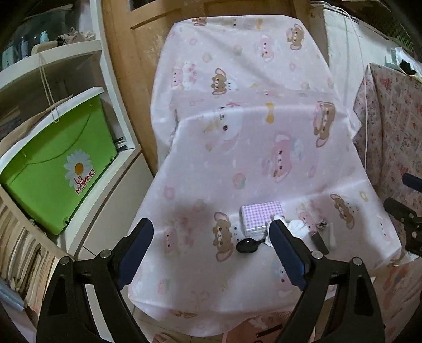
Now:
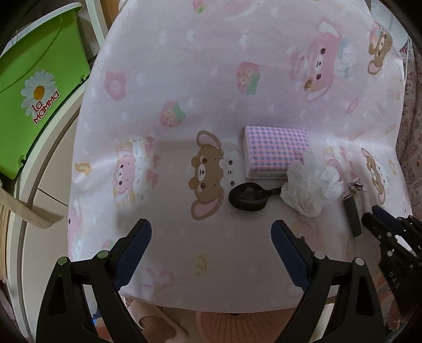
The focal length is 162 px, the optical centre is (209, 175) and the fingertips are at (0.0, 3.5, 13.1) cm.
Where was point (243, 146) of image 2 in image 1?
[241, 217]
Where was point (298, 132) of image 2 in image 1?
[274, 203]
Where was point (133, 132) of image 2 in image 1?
[176, 215]
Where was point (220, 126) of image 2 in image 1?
[226, 208]
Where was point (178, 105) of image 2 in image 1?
[203, 200]
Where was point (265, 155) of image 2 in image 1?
[254, 221]
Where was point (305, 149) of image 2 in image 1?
[277, 213]
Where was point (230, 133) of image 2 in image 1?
[233, 211]
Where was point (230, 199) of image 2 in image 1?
[237, 248]
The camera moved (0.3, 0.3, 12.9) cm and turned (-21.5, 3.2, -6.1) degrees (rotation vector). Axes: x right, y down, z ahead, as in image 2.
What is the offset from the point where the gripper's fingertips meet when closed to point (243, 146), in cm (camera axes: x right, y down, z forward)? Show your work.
Match in image 1: (241, 217)
Lens distortion: too large to triangulate
Depth ≈ 17.3 cm
Right of the camera ≈ 3.7 cm
Down from the camera ≈ -3.3 cm
Offset = (right, down, depth) - fingertips = (3.7, -3.3, 17.3) - (0.0, 3.5, 13.1) = (3.7, -6.8, 4.2) cm
Between the fingers? no
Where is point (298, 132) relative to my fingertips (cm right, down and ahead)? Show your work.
Match in image 1: (274, 203)
Lens distortion: too large to triangulate
Depth ≈ 15.4 cm
Right of the camera ≈ 9.7 cm
Down from the camera ≈ -4.8 cm
Offset = (right, down, depth) - fingertips = (9.7, -4.8, 15.4) - (0.0, 3.5, 13.1) = (9.7, -8.3, 2.3) cm
Between the fingers? no
